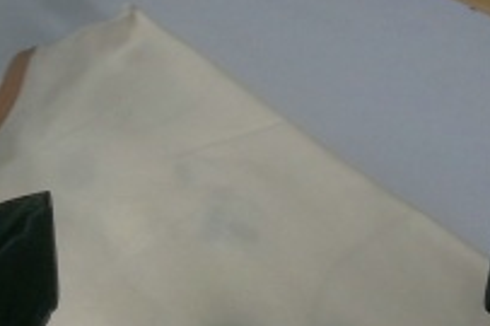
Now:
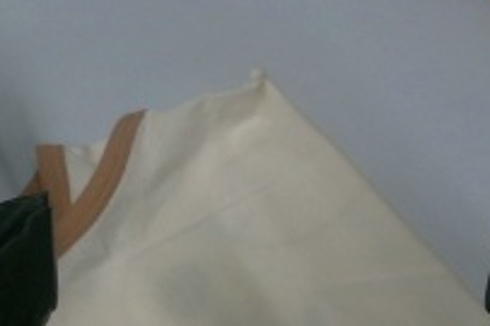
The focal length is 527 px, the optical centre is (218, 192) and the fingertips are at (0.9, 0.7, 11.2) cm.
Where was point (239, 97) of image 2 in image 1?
[113, 26]
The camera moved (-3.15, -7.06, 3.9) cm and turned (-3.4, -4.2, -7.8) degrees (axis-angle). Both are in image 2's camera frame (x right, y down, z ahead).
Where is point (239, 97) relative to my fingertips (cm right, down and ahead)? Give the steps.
Same point in image 1: (113, 26)
Lens distortion: small
Without the rotation = (113, 26) rotated by (3.4, 4.2, 7.8) degrees = (177, -17)
Parallax in y = -17 - 97 = -114 px
Pixels from centre = -17 - 192 = -209 px
Depth = (focal length * move down - pixels from centre * move ahead) / parallax = (527 * (-7.06) - (-209) * 3.9) / (-114) = (-3720.62 - (-815.1)) / (-114) = -2905.52 / (-114) = 25.5 cm
Right of the camera = (x - centre x) * depth / focal length = (239 - 218) * 25.5 / 527 = 1.0 cm
Down from the camera = (y - centre y) * depth / focal length = (97 - 192) * 25.5 / 527 = -4.6 cm
From the fingertips = (right, down, depth) - fingertips = (1.0, -4.6, 25.5) - (0.9, 0.7, 11.2) = (0.1, -5.3, 14.3) cm
Between the fingers? no
